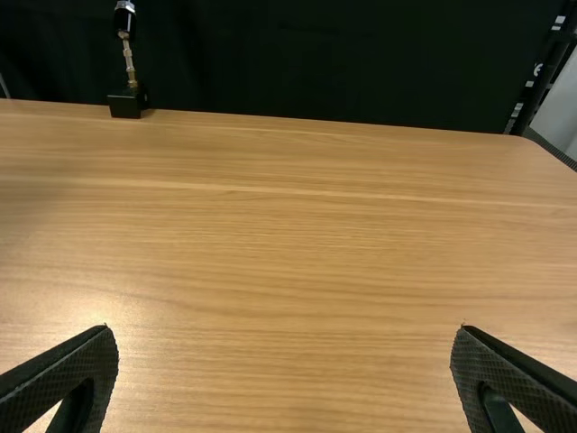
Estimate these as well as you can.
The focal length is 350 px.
Of pixel (512,29) and pixel (435,242), the one farther from the camera is pixel (512,29).
The distance between the lens and pixel (42,28) is 27.2 inches.
From the lens, pixel (391,335) is about 10.6 inches away.
Pixel (495,168) sits 20.2 inches from the camera.
Along the camera's viewing axis, pixel (467,59) is 29.3 inches out.
Pixel (408,40) appears at a camera distance of 28.1 inches.
